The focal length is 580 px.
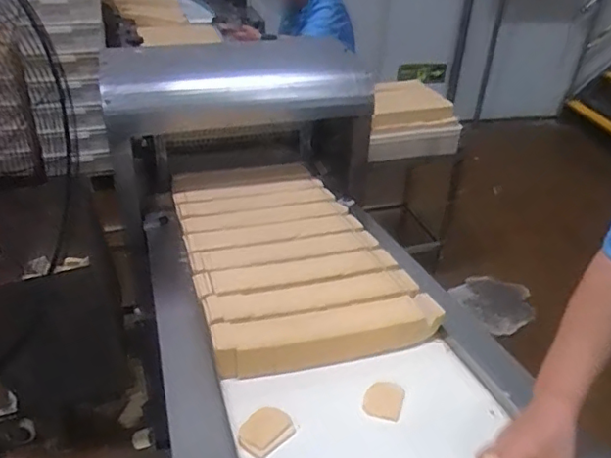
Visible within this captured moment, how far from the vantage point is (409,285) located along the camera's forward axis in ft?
3.531

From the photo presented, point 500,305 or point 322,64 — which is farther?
point 500,305

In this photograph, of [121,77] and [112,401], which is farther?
[112,401]

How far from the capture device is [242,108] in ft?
4.640

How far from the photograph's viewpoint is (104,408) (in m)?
1.947

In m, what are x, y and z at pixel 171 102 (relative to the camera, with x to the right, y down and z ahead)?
(-0.314, -0.298, 1.371)

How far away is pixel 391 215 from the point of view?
2848 mm

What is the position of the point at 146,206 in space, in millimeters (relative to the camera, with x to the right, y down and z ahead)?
(-435, -63, 1595)

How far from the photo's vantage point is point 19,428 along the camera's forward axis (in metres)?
1.832

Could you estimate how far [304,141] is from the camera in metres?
1.728

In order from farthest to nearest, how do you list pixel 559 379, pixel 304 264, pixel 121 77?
1. pixel 121 77
2. pixel 304 264
3. pixel 559 379

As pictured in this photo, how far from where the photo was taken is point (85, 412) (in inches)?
75.89

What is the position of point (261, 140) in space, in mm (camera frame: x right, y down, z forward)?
(-126, -257, 1691)

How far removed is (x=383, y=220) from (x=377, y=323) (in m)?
1.939

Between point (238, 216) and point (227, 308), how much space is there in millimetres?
399

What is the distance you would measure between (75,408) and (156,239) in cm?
85.8

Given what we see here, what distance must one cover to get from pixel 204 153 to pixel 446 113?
1160 millimetres

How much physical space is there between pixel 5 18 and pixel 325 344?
73.9 centimetres

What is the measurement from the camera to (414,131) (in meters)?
2.271

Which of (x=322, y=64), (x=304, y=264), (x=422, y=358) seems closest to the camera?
(x=422, y=358)

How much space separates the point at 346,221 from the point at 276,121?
1.098 feet

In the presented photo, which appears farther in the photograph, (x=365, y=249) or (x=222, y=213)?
(x=222, y=213)

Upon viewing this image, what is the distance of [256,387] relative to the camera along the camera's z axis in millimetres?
907
